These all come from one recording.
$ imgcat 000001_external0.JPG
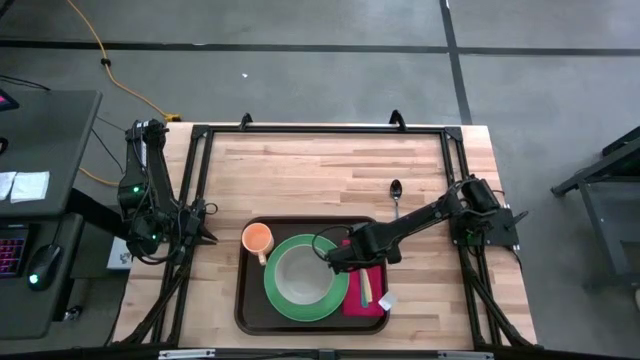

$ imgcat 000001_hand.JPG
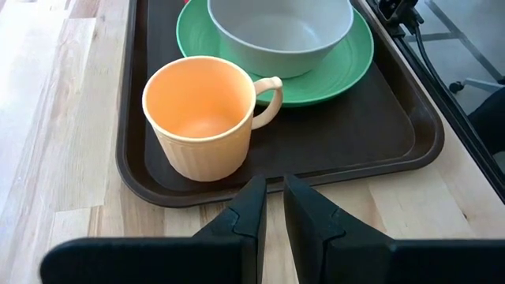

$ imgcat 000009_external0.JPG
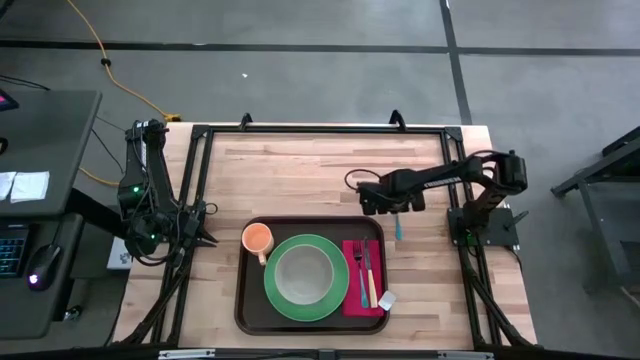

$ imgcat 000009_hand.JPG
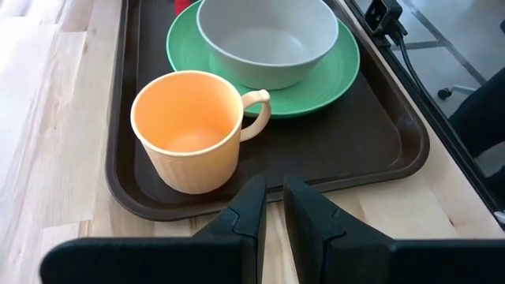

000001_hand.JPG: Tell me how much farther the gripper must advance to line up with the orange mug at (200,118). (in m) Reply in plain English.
The orange mug at (200,118): 0.155 meters.
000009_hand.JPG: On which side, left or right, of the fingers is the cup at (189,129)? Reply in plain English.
Left, I think.
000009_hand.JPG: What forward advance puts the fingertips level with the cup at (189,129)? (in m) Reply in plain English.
Estimated 0.153 meters.
